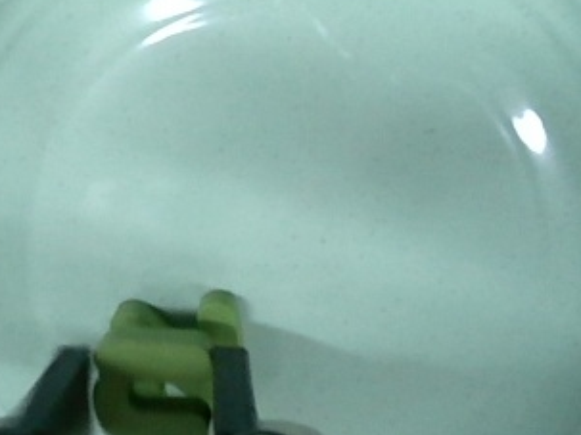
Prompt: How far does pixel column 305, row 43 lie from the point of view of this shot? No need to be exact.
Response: Somewhere near 0.16 m.

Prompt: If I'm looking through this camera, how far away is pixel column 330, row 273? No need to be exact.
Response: 0.17 m or so.

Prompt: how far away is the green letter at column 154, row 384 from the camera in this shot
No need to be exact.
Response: Roughly 0.15 m from the viewpoint.

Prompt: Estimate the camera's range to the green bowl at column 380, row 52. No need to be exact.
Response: Approximately 0.16 m.

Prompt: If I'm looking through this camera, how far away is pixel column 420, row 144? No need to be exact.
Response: Its depth is about 0.17 m.

